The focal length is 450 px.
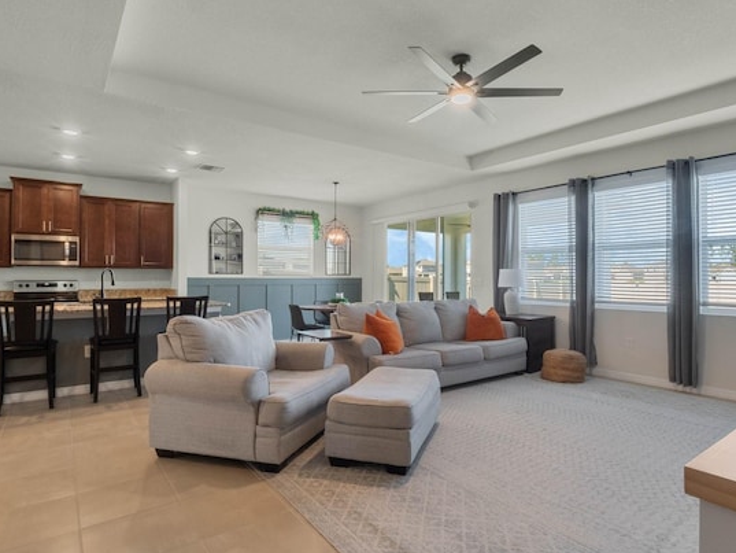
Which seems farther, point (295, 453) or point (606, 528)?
point (295, 453)

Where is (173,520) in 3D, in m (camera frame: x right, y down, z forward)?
(-0.94, 1.18, 2.25)

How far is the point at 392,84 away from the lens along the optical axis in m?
3.90

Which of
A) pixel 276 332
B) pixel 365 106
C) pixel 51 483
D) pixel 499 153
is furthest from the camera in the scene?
pixel 276 332

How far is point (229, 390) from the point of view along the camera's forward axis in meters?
2.75

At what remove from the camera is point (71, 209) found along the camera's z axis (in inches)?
251

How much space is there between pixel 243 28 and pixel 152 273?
513 centimetres

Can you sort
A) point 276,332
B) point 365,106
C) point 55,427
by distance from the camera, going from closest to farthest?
point 55,427
point 365,106
point 276,332

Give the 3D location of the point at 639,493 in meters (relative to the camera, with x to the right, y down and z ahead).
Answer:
(1.48, 1.18, 2.40)

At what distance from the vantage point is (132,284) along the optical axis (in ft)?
23.3

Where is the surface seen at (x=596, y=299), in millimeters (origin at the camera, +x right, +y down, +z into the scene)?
(2761, 279, 5317)

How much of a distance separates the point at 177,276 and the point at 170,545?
539 cm

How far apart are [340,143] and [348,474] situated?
11.5 ft

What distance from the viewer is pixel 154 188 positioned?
7.24 meters

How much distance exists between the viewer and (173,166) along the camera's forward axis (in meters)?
6.20

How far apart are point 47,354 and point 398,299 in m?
5.57

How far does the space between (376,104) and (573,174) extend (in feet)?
9.13

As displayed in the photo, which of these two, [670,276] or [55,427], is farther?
[670,276]

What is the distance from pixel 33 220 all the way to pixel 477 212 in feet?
20.0

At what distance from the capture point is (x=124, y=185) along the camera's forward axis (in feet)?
23.0

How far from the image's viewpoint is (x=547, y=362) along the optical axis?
506 centimetres

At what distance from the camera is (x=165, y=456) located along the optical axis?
3.03 meters

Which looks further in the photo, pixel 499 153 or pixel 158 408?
pixel 499 153
